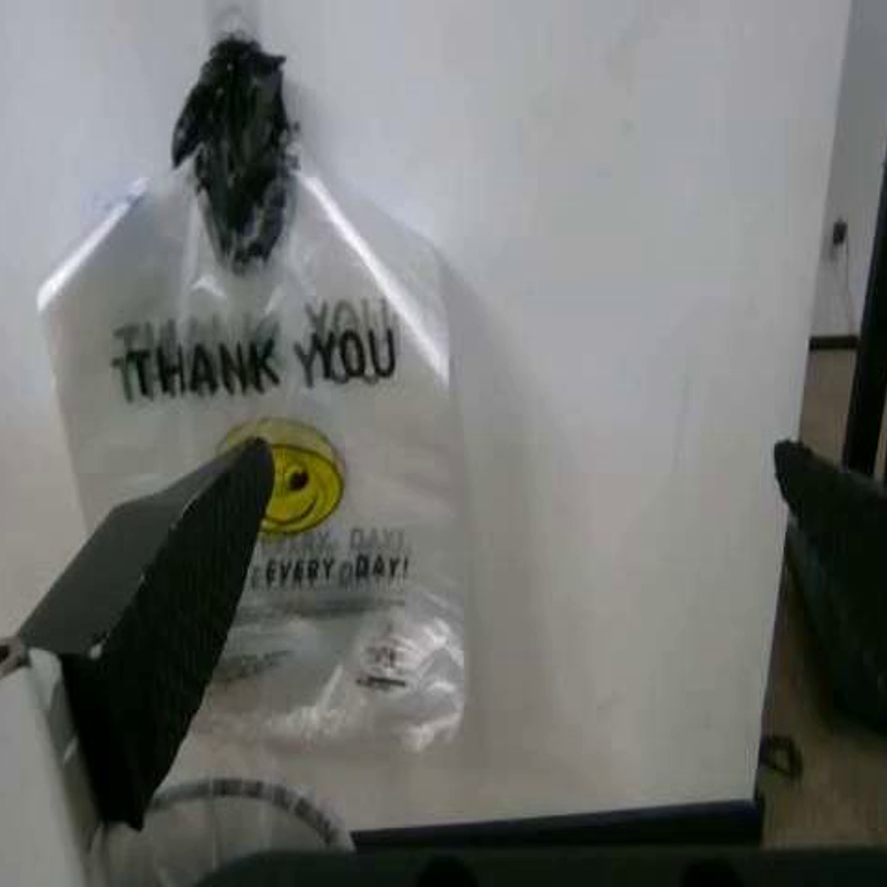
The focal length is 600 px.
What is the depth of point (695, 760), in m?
0.66
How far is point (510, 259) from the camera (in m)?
0.52
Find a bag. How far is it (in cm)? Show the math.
Pixel: (228, 313)
Edges: (64, 417), (450, 382)
Apparent span = sqrt((450 - 64)^2 + (417 - 382)^2) = 388 px
Actual span: about 32.3 cm
Depth = focal length * actual span / apparent span = 600 * 32.3 / 388 = 49.9 cm
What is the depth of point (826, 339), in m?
2.62
